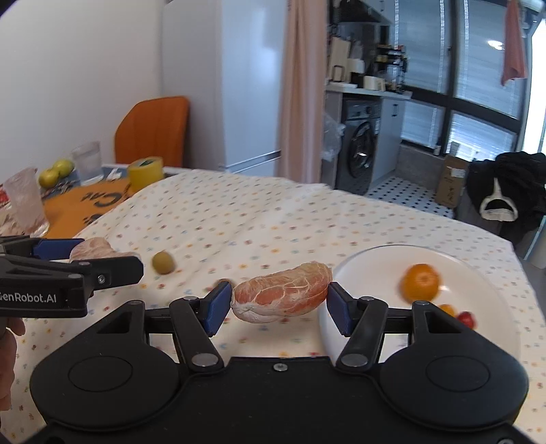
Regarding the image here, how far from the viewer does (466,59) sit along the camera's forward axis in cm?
154.6

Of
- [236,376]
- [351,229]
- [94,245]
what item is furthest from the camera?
[351,229]

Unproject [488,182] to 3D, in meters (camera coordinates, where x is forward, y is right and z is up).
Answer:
(0.777, 0.859, 0.178)

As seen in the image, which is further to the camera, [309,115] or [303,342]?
[309,115]

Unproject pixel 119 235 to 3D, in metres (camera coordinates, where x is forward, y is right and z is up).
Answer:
(0.311, -0.230, -0.014)

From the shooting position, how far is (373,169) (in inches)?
81.56

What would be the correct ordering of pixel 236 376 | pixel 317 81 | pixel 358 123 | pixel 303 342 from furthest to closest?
pixel 358 123, pixel 317 81, pixel 303 342, pixel 236 376

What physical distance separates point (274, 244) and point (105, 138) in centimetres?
118.2

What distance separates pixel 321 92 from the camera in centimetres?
111.3

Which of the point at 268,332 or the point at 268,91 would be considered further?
the point at 268,91

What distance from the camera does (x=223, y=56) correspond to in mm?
762

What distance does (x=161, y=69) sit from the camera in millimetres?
1032

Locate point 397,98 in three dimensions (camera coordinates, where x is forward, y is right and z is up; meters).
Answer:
(1.908, 1.047, 1.146)

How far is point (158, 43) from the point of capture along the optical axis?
946 millimetres

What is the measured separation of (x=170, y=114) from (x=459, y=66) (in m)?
2.55

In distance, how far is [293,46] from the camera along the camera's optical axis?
3.061ft

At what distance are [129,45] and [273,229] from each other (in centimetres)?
125.6

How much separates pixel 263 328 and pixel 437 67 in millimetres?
2818

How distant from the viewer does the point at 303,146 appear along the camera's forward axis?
119.5cm

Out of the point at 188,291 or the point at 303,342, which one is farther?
the point at 188,291

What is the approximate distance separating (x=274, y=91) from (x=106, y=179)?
31.35 inches

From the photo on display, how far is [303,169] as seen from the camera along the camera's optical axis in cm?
125.7

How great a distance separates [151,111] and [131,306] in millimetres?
1216
